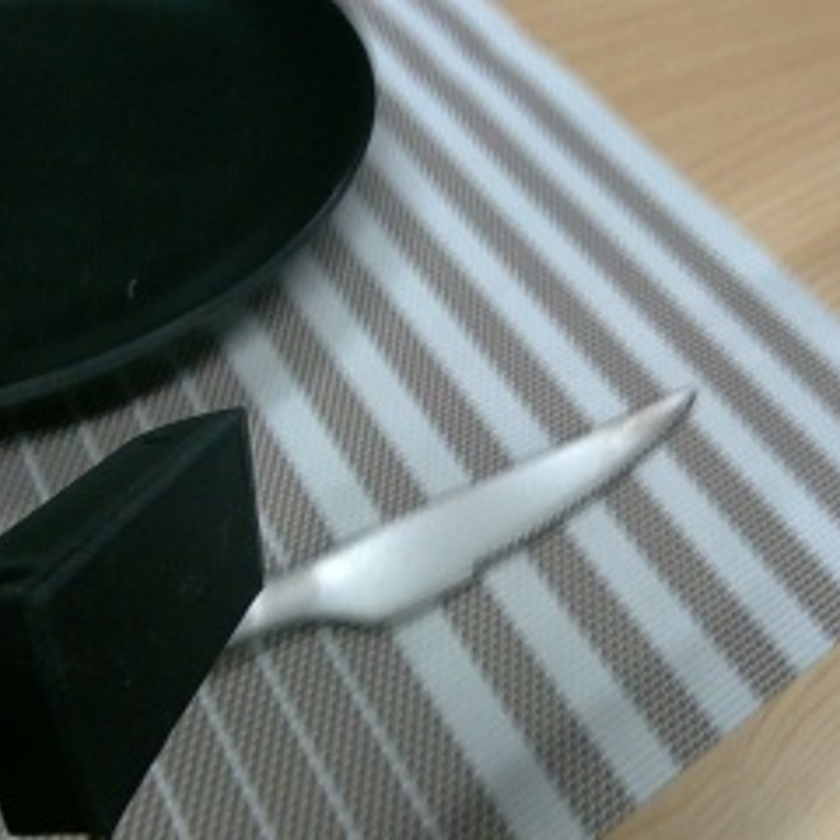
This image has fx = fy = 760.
**How long is the knife at its longest point?
a) 4.1 inches b) 2.5 inches**
a)

**Compared to 0.36 inches, is the knife wider?
a) No b) Yes**
b)

